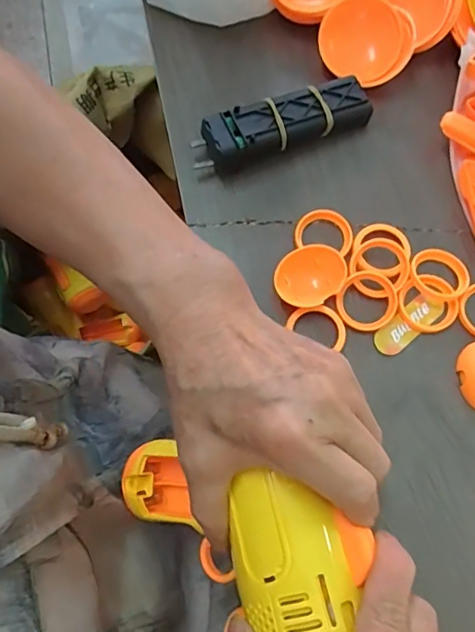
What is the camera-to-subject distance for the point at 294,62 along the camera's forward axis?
1.181ft

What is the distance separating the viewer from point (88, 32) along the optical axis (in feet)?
3.128

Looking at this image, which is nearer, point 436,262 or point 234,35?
point 436,262

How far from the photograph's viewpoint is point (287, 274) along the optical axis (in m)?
0.305

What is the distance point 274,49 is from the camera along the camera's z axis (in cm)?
36.3

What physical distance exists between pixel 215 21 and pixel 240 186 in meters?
0.136

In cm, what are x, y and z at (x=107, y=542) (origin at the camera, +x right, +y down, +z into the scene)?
(-7.0, 12.3, 27.7)

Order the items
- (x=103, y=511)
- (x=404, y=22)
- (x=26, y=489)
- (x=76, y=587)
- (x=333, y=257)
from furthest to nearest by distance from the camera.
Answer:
(x=404, y=22)
(x=333, y=257)
(x=103, y=511)
(x=76, y=587)
(x=26, y=489)

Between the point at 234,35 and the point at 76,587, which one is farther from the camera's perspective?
the point at 234,35

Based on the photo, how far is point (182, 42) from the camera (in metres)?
0.367

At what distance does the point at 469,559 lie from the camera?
27.2cm

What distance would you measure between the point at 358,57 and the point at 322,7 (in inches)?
1.88

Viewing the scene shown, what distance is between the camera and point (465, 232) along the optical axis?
1.083 feet

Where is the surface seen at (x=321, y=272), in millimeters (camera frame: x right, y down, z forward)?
(50, -26, 308)

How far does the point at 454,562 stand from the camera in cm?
27.1

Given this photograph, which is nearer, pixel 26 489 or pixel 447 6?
pixel 26 489

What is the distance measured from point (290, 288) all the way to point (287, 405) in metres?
0.119

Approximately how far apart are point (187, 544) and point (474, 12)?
1.340 ft

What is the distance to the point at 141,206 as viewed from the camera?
24.0 centimetres

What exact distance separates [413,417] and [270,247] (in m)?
0.132

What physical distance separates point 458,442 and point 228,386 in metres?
0.159

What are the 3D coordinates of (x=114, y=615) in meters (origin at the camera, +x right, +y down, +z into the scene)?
(-0.064, 0.156, 0.265)

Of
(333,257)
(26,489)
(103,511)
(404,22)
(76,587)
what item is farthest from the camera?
(404,22)
